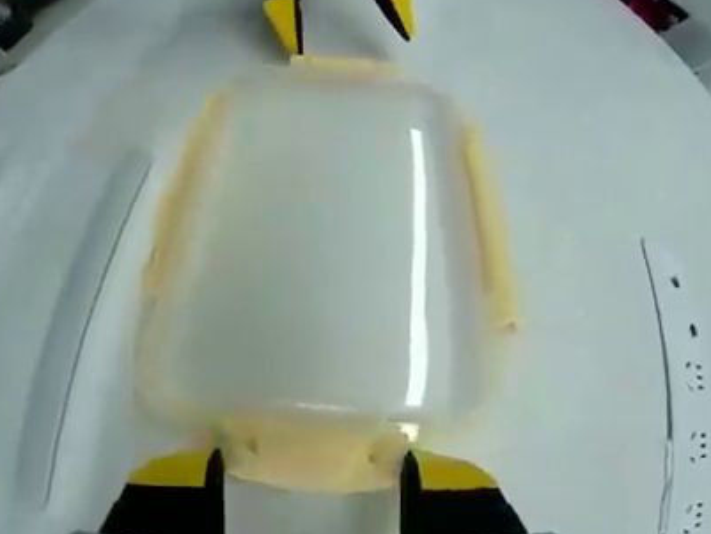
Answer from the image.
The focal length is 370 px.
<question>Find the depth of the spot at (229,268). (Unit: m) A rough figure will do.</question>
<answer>0.15</answer>
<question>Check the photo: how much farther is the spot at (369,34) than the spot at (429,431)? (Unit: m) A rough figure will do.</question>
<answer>0.14</answer>
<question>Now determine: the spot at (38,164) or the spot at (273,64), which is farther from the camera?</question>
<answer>spot at (273,64)</answer>
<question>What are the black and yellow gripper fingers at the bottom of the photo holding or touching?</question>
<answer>They seem to be at the near pale orange flap</answer>
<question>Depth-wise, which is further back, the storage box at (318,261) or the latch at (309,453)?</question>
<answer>storage box</answer>
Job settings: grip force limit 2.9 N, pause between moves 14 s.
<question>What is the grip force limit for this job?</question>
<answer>The grip force limit is 2.9 N.</answer>
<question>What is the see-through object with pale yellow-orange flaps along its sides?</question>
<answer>A plastic container</answer>
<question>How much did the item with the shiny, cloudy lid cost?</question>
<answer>Can't tell from the photo</answer>
